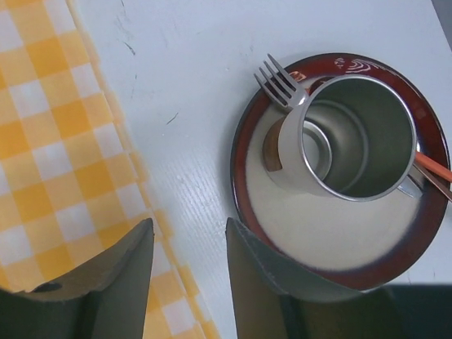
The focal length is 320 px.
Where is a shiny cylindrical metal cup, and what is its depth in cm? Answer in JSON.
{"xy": [347, 141], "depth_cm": 25.5}
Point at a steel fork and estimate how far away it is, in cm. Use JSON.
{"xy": [287, 94], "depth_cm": 27.1}
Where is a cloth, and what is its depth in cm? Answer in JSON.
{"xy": [39, 184], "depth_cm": 25.1}
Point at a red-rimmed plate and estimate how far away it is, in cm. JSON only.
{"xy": [413, 229], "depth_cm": 28.5}
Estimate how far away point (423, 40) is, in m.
0.309
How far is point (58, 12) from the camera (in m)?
0.260
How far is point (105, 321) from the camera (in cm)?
7.3
